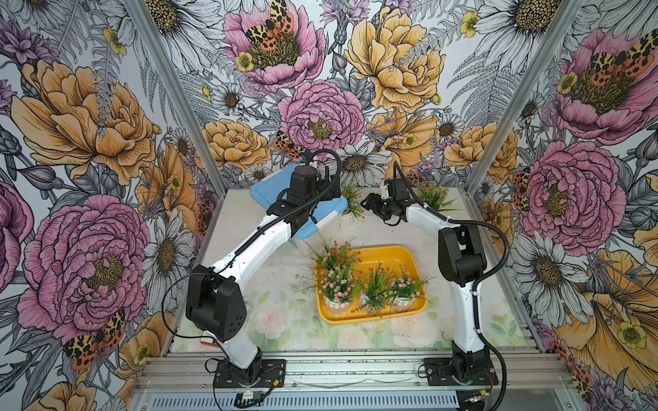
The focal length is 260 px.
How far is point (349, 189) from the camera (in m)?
1.02
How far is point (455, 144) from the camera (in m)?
1.10
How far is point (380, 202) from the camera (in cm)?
95.1
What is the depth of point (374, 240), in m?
1.06
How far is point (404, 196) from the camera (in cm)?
85.8
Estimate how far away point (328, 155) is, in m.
1.15
